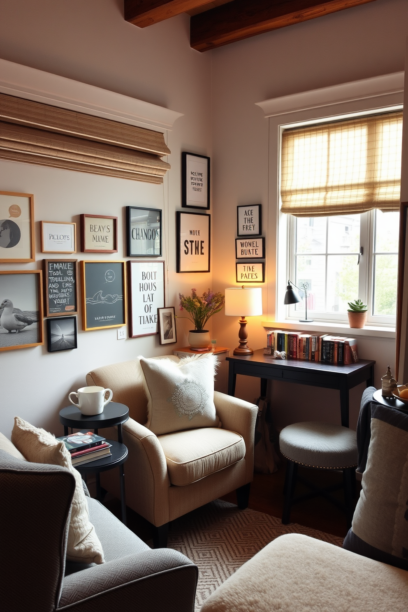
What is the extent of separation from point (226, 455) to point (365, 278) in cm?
154

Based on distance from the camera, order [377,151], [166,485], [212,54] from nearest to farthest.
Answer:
[166,485] → [377,151] → [212,54]

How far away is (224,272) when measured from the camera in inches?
155

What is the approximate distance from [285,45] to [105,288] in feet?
6.97

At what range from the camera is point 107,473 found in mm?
2805

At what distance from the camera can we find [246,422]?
2891 millimetres

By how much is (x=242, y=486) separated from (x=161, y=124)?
2450mm

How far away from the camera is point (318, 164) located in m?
3.46

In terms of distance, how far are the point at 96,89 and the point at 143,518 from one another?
255cm

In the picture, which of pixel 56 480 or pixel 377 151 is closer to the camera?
pixel 56 480

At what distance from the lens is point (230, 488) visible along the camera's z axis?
110 inches

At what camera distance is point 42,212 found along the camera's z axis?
2.75m

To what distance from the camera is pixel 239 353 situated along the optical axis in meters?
3.49

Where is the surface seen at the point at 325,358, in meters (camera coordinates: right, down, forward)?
(0.79, 0.34, 3.19)

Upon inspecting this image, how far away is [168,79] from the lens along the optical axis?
349 centimetres

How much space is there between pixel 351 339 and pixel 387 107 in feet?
4.87

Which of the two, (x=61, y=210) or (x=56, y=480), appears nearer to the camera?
(x=56, y=480)

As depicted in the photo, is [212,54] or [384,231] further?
[212,54]

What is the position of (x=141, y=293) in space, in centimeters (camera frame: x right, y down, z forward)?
(-43, -8, 336)

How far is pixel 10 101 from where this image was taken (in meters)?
2.52

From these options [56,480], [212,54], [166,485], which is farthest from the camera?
[212,54]

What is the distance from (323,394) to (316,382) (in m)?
0.51

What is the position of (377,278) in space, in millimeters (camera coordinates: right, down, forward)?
(1164, -186, 3285)
